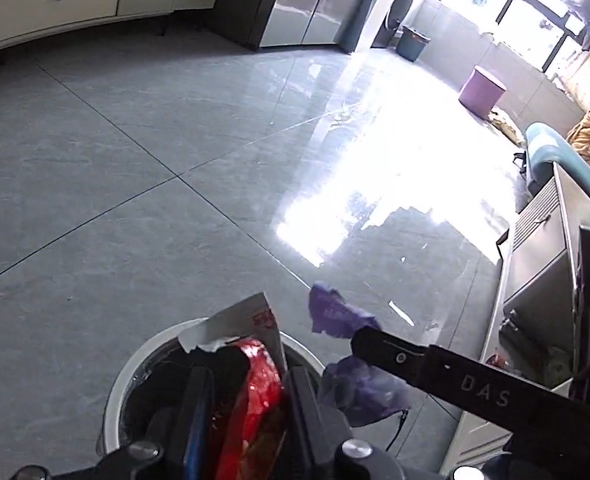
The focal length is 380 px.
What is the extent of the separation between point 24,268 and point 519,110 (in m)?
4.019

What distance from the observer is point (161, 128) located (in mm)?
1034

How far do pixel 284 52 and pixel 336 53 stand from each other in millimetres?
537

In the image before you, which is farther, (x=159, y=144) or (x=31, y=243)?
(x=159, y=144)

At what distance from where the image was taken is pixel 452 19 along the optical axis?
3059 mm

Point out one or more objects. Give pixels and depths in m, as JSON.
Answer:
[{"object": "glossy red foil wrapper", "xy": [247, 443], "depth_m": 0.092}]

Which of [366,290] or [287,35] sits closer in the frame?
[366,290]

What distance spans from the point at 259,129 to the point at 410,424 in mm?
981

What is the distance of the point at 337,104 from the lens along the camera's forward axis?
1621 millimetres

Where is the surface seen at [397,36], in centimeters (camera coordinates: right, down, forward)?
(100.9, -192.4, 307.1)

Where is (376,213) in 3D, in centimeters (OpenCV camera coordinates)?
(25.4, -8.6, 114.9)

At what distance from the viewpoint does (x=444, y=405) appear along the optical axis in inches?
30.16

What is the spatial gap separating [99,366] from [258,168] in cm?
70.7

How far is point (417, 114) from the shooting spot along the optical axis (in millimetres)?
2014

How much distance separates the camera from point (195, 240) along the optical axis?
0.803 m

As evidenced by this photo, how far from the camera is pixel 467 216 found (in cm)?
141.9

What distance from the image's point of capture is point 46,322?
0.546m
